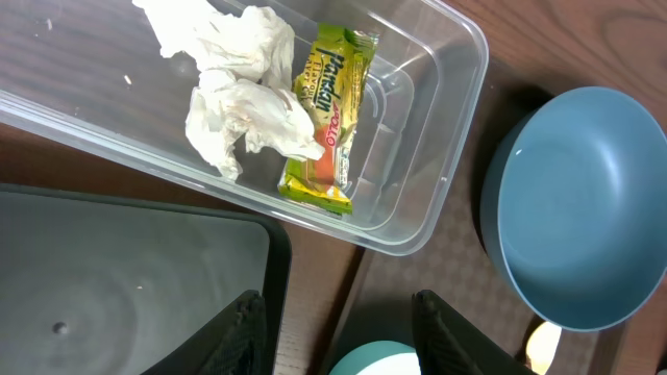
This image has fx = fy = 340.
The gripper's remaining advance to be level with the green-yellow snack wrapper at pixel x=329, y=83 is 16.9 cm.
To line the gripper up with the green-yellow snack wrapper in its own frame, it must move 3.4 cm up.
